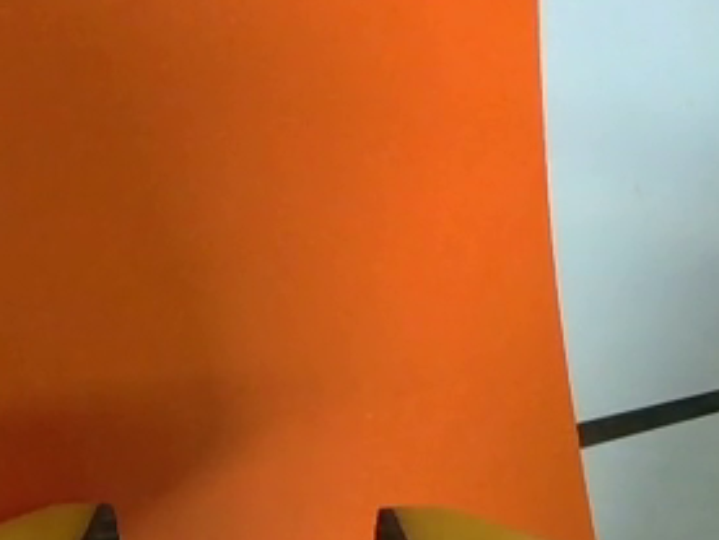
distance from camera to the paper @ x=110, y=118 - 90 mm
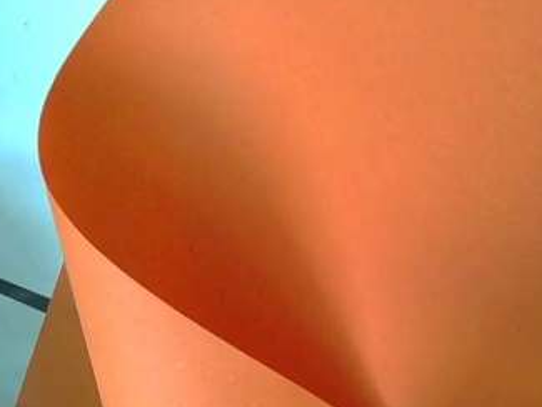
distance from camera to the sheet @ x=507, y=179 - 72 mm
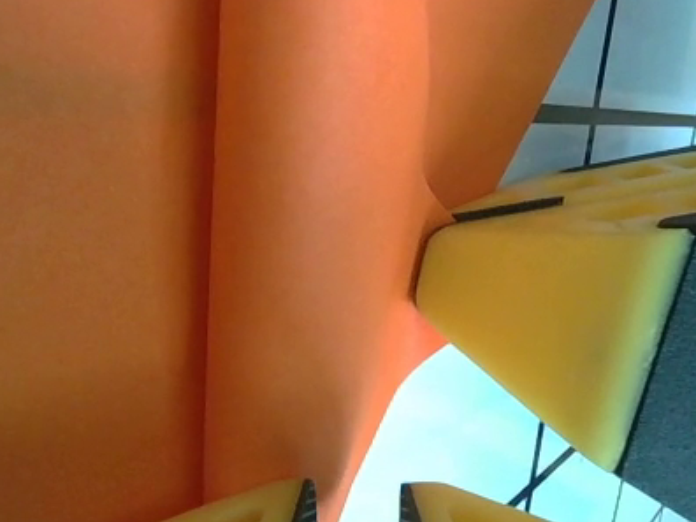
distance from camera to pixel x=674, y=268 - 88 mm
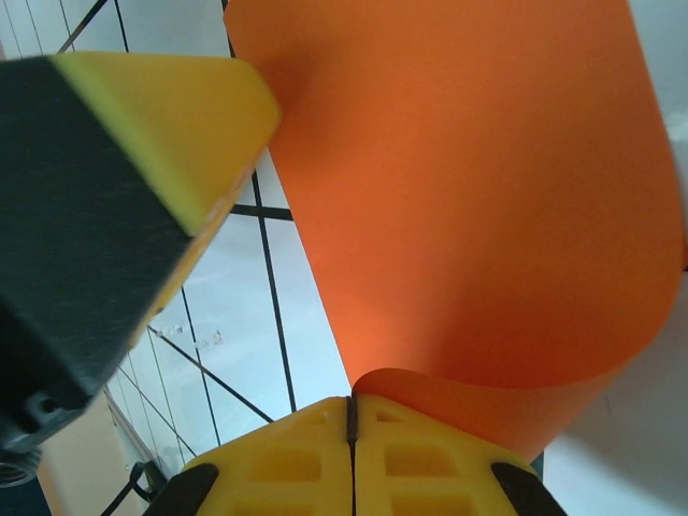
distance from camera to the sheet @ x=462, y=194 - 88 mm
